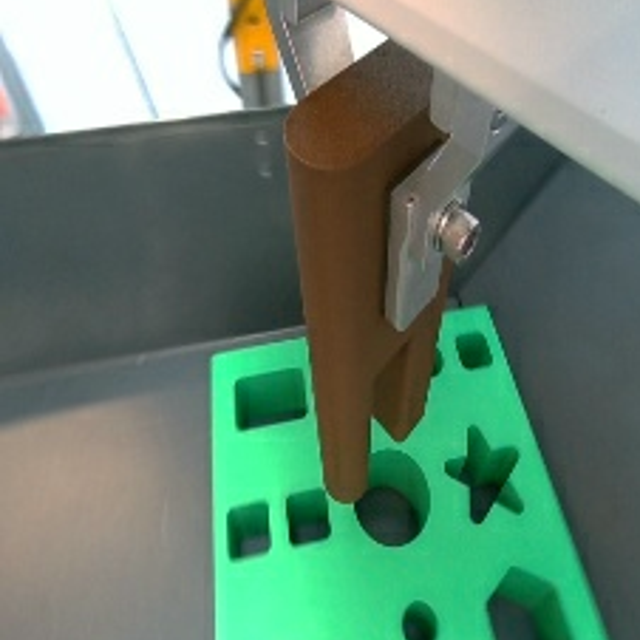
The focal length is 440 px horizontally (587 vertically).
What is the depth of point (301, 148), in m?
0.106
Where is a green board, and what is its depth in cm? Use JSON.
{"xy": [310, 624], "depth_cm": 26.3}
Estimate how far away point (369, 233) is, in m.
0.123
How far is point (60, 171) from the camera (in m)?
0.309
